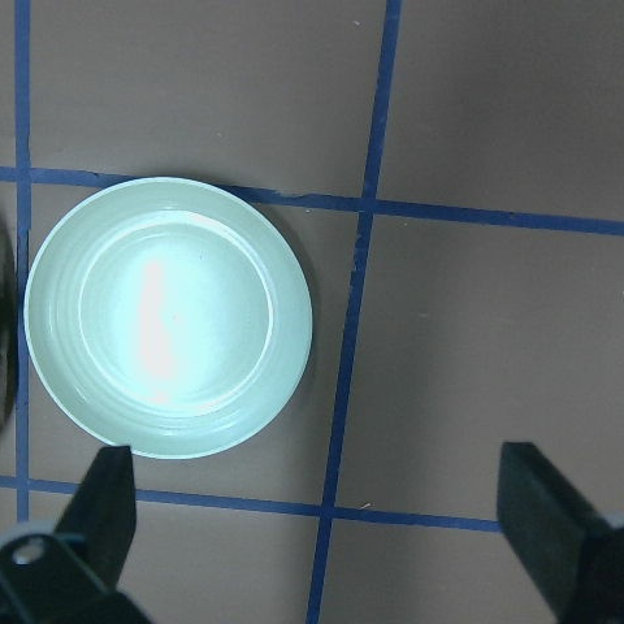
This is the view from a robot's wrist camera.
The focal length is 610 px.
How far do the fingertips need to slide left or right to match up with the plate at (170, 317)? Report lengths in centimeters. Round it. left: 9
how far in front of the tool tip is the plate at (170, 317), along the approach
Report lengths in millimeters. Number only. 273
